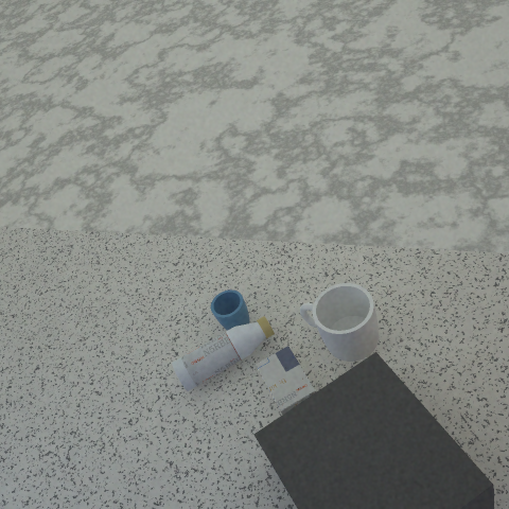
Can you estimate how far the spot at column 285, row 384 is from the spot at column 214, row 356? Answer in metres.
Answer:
0.11
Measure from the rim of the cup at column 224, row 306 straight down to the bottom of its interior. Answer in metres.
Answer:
0.05
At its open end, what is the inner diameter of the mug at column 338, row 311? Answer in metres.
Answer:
0.07
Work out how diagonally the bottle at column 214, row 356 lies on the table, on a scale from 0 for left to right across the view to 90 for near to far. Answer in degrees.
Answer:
25
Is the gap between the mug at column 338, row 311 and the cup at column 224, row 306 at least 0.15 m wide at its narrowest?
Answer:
nope
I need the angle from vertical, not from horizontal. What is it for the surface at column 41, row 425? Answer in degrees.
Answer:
90
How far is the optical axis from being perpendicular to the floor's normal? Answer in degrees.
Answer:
45
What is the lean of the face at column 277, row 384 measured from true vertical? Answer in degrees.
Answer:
90
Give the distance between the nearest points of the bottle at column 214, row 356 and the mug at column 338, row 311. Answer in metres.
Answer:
0.05
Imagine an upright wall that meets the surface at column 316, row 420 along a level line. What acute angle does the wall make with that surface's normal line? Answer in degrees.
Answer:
0
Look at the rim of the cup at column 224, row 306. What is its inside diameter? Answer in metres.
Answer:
0.04
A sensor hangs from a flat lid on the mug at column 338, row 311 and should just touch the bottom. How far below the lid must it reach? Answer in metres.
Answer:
0.07
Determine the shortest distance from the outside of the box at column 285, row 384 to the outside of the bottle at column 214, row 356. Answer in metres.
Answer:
0.02
